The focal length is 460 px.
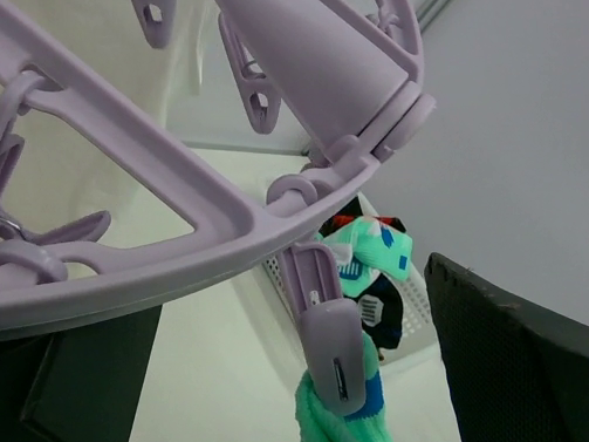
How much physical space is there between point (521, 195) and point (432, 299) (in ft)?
2.544

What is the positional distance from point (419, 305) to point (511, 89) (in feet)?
1.391

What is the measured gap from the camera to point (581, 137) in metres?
0.757

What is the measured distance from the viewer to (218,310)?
0.618 m

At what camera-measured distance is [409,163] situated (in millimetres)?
965

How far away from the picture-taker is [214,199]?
0.101 meters

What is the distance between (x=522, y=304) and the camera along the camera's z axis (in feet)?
0.332

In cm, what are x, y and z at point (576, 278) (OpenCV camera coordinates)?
(47.5, 9.6, 77.4)

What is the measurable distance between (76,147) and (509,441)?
349 millimetres

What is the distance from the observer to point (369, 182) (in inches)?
40.51

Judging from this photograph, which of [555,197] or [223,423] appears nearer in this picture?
[223,423]

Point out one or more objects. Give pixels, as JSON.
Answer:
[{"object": "hanger ring", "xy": [141, 230]}]

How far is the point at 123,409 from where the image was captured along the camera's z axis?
119mm

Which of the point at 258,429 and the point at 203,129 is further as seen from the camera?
the point at 203,129

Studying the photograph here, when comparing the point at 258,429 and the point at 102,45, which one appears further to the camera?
the point at 258,429

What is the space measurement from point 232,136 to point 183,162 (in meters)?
0.829

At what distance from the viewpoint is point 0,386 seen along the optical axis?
0.071 m

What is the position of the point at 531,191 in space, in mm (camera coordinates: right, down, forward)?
(420, -52, 813)
